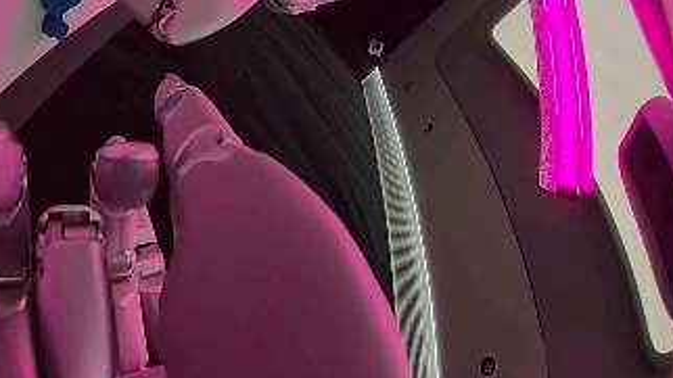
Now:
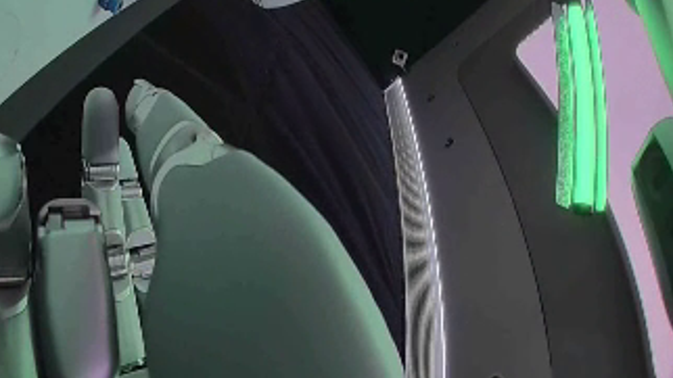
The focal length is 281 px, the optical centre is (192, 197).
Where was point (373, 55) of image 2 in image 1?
[349, 46]
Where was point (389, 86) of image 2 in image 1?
[367, 77]
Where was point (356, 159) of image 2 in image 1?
[336, 154]
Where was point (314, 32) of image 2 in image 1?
[288, 29]
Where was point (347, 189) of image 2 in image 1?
[328, 184]
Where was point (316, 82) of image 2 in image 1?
[292, 80]
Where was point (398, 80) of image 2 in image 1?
[375, 70]
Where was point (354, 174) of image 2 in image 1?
[334, 169]
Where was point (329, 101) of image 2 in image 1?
[306, 97]
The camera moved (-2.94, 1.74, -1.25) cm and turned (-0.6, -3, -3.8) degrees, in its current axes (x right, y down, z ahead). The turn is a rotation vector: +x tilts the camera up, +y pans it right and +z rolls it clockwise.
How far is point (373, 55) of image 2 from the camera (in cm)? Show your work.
Match in image 1: (349, 46)
Lens distortion: too large to triangulate
Estimated depth ≈ 248.2 cm
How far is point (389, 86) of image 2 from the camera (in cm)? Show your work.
Match in image 1: (367, 77)
Lens distortion: too large to triangulate
Estimated depth ≈ 261.9 cm
